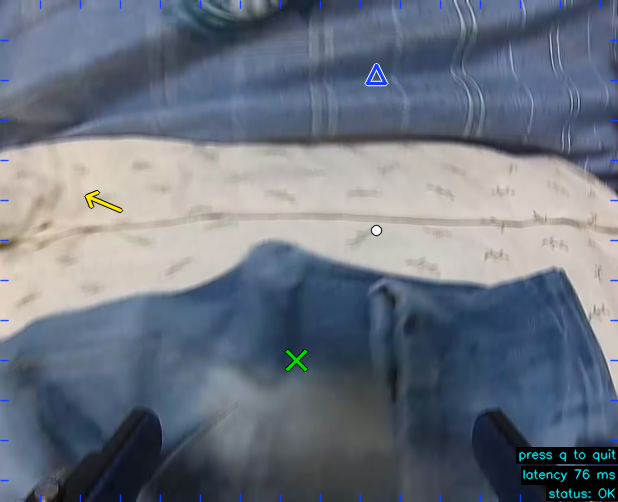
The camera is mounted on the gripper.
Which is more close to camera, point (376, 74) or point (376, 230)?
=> Point (376, 230)
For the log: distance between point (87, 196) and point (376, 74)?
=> 30.7 cm
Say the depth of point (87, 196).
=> 30.8 cm
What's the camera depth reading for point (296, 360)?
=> 18.9 cm
